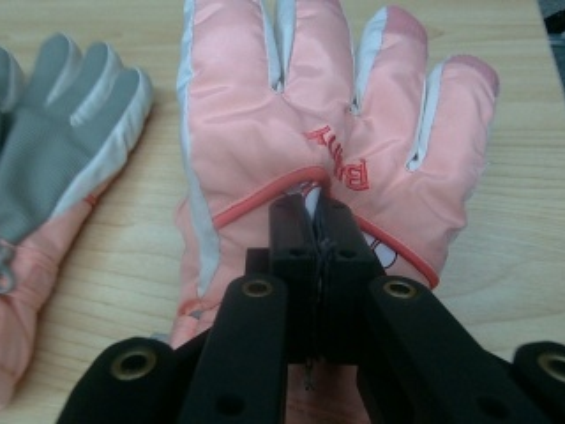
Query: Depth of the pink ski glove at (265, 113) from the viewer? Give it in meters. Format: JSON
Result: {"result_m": 0.12}
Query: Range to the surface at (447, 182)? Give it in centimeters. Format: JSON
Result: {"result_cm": 13}
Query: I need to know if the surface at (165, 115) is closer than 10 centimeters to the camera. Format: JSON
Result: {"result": false}
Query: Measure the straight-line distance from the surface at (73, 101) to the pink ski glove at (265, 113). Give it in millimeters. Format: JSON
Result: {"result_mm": 153}
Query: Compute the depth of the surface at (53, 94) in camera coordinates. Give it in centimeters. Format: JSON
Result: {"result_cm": 22}
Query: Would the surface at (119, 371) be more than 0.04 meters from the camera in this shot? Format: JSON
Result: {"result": true}
